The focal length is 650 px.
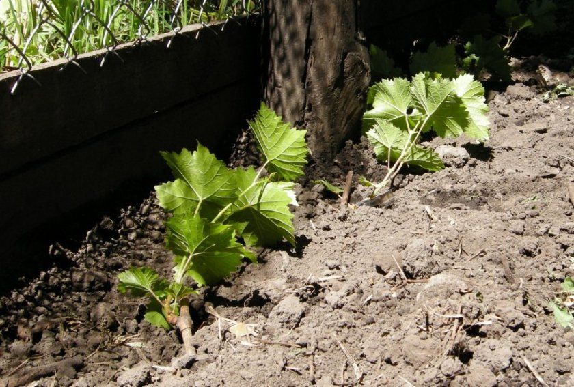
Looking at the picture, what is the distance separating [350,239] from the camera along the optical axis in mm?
2633

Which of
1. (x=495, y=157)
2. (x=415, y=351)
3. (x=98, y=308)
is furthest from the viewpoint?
(x=495, y=157)

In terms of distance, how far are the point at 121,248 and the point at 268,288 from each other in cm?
65

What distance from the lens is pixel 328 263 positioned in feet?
8.13

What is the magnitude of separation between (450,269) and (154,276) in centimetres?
104

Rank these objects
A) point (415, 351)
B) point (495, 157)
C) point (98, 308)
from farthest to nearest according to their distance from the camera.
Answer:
point (495, 157)
point (98, 308)
point (415, 351)

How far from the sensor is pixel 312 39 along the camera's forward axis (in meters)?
2.94

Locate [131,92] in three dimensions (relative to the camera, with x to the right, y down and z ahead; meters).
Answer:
(-0.64, -0.42, 2.67)

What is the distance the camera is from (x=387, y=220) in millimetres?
2707

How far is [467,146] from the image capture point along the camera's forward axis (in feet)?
10.4

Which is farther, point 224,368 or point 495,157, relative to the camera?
point 495,157

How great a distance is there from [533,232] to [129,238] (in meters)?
1.59

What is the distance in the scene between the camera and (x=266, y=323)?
7.27 feet

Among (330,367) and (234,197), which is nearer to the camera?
(330,367)

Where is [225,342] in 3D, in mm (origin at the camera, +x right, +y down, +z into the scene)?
(-204, 492, 2135)

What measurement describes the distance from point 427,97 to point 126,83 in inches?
54.6

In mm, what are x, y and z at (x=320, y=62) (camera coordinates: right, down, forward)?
(151, -599, 2961)

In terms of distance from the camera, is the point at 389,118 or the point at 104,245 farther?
the point at 389,118

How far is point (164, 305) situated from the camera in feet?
7.42

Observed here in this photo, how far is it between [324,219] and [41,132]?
1196mm

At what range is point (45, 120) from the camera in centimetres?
238

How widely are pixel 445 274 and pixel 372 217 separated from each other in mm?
551

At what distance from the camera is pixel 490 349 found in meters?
1.91
